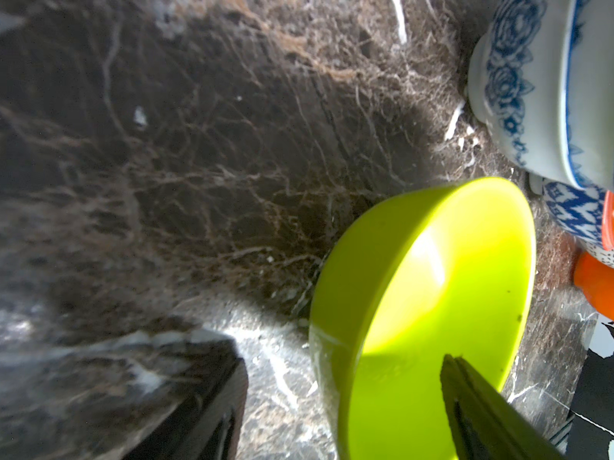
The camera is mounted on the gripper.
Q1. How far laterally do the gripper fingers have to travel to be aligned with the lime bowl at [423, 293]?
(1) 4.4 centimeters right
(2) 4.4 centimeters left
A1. (1) 4.4 centimeters right

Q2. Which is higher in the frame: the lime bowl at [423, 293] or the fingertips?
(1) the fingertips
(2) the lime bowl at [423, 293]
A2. (2) the lime bowl at [423, 293]

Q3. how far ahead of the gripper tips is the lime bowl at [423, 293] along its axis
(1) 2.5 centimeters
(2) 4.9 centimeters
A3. (2) 4.9 centimeters

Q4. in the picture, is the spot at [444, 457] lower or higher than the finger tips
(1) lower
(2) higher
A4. (1) lower

